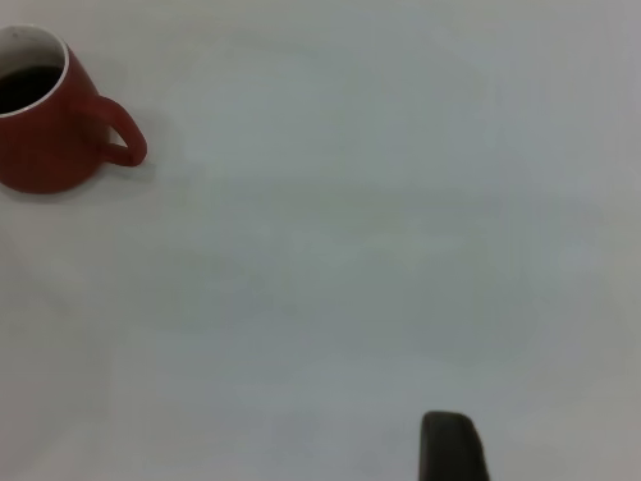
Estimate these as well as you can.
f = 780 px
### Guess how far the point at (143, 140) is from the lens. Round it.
The camera is separated from the point at (143, 140) by 22 inches.

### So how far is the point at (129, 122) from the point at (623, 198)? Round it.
In the real scene, the point at (129, 122) and the point at (623, 198) are separated by 14 inches, point to point.

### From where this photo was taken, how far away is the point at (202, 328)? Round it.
The range from the camera to the point at (202, 328) is 21 inches.

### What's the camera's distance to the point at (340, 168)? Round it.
The camera's distance to the point at (340, 168) comes out to 23 inches.

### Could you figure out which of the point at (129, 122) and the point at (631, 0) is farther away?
Of the point at (129, 122) and the point at (631, 0), the one with the larger depth is the point at (631, 0).

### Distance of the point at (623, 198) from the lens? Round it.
The point at (623, 198) lies at roughly 23 inches from the camera.

